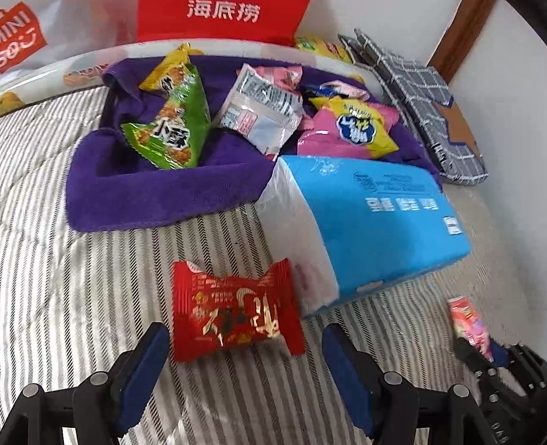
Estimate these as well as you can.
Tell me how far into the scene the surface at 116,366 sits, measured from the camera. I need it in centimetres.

approx. 6.7cm

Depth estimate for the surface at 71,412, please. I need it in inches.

approx. 1.7in

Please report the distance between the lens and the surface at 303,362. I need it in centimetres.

approx. 13.6cm

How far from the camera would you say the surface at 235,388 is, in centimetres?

approx. 11.7cm

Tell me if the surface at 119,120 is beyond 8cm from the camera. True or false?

true

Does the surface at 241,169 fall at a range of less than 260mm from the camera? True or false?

true

